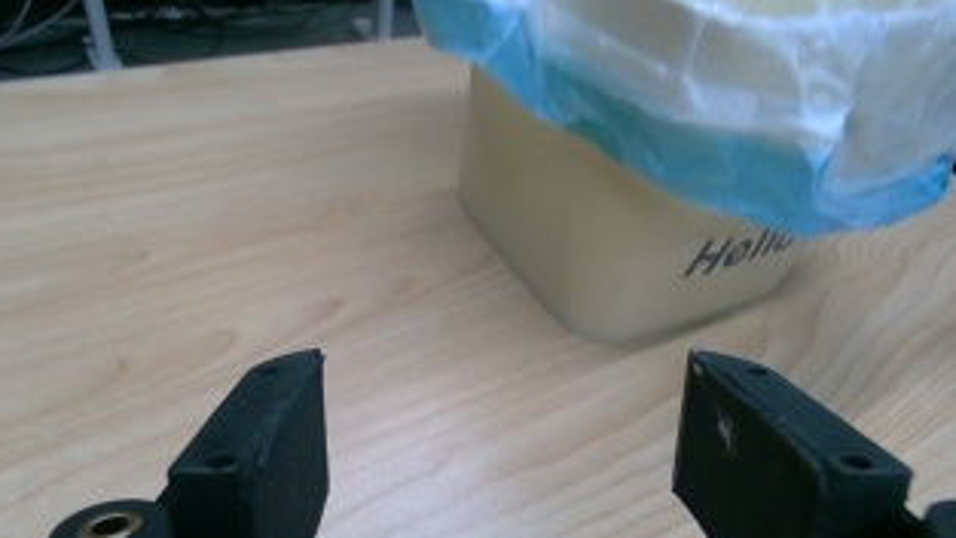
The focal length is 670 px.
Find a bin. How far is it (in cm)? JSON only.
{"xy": [621, 239], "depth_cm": 26.5}
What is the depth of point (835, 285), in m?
0.36
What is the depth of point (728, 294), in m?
0.32
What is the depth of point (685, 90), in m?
0.20
